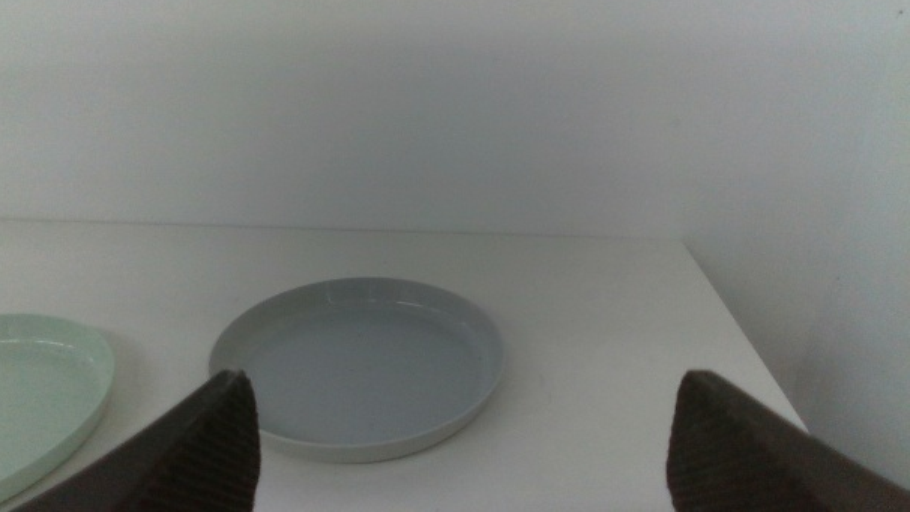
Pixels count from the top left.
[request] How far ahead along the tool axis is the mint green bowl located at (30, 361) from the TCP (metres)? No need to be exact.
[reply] 0.28 m
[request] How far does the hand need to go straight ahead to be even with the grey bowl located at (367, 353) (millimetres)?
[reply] 307 mm
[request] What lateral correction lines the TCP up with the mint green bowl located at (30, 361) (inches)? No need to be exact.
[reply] 10 in left
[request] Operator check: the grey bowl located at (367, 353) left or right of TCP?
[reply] Left
